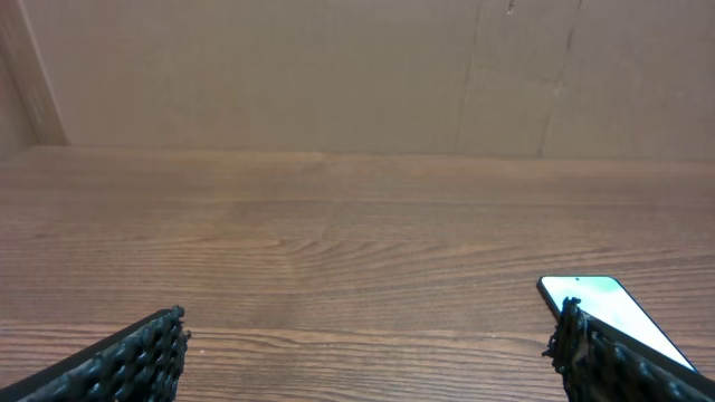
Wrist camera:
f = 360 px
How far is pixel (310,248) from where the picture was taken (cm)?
39.1 centimeters.

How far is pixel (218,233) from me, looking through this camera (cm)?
40.9 centimeters.

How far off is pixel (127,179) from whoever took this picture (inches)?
20.4 inches.

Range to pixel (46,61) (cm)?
55.1 centimeters.

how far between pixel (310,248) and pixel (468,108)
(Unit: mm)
361 millimeters.

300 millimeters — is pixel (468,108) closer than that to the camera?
No.

